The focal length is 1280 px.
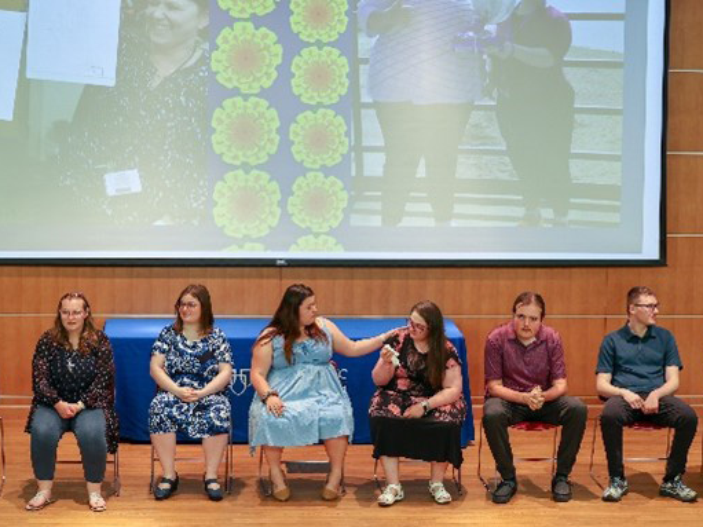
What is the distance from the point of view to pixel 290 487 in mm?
6317

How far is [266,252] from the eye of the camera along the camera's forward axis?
7.69m

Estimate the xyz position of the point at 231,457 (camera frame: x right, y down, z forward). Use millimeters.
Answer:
(-644, 1043, 6863)

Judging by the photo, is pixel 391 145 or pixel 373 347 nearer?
pixel 373 347

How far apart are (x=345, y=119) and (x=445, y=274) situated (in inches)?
44.2

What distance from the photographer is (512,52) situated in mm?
7735

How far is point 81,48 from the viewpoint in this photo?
24.7ft

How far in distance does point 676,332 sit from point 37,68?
422 centimetres

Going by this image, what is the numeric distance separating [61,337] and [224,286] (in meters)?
1.73

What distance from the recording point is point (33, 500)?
5.90 metres

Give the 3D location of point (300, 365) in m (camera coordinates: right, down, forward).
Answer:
(-0.25, 0.50, 6.25)

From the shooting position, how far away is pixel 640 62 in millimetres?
7831

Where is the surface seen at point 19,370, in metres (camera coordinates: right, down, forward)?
(-2.02, 0.65, 7.72)

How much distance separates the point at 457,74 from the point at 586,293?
1564 mm

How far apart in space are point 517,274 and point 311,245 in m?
1.28

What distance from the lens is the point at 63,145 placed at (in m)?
7.56

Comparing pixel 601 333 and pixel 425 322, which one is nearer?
pixel 425 322

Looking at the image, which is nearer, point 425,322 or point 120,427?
point 425,322

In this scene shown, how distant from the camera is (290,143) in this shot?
7628 mm

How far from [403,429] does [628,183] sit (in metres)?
2.67

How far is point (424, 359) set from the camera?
6.14 metres
